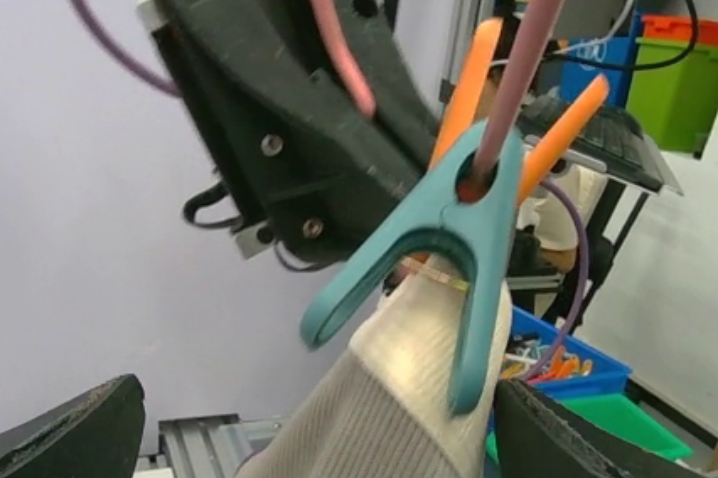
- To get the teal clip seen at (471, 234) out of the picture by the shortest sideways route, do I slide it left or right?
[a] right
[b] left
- [a]
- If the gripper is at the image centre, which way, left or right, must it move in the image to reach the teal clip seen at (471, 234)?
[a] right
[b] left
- [a]
